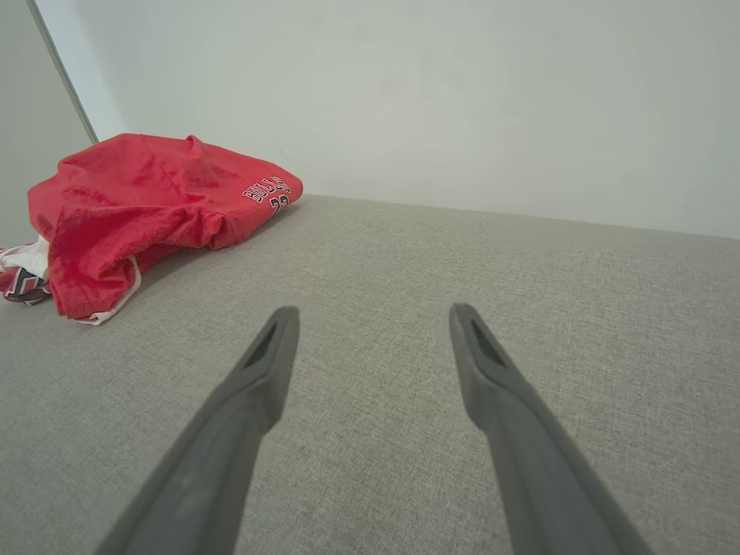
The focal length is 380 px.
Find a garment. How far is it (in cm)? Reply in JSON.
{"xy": [140, 209], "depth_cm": 32.4}
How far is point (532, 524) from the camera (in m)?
0.060
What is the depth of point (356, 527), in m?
0.153
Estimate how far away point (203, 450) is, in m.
0.066
